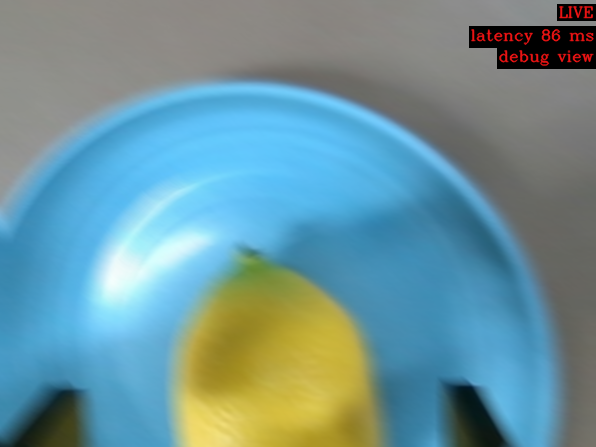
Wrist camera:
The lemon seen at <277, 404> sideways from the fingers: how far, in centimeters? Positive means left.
-0.3
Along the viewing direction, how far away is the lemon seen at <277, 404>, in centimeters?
16.2
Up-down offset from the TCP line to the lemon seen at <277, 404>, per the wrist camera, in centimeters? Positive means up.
-0.2
